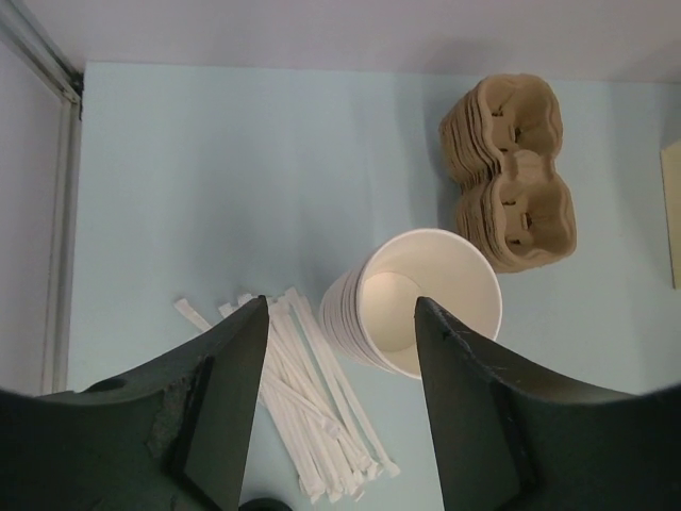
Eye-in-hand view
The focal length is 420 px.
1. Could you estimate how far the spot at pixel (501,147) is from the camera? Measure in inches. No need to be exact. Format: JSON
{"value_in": 19}
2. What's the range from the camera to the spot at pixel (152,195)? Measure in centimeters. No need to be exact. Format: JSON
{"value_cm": 50}
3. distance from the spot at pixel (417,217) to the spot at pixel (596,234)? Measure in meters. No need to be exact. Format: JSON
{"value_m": 0.26}
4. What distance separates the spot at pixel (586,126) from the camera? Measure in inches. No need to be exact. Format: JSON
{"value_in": 24}
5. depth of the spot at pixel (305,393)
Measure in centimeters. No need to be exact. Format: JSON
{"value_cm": 47}
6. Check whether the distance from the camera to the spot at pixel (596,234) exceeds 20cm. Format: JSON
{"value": true}
